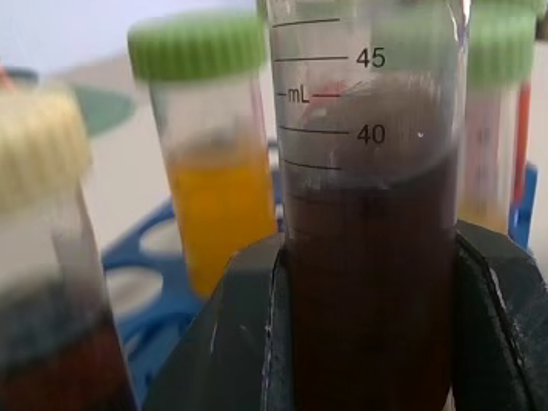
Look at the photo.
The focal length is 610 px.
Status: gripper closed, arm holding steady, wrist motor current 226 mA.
What's the range from the camera to the surface at x=490, y=302? Give it in millimetres.
Answer: 70 millimeters.
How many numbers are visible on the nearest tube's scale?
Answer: Two
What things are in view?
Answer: There are several clear tubes of liquid, some with green caps and one with a cream cap, a blue rack, and black gripper fingers.
How far into the scene is the surface at x=190, y=102, counting from the camera? Give it in millimetres.
Answer: 150 millimeters.
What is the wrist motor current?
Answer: 226 mA
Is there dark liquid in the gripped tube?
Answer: Yes, the gripped tube holds dark liquid.
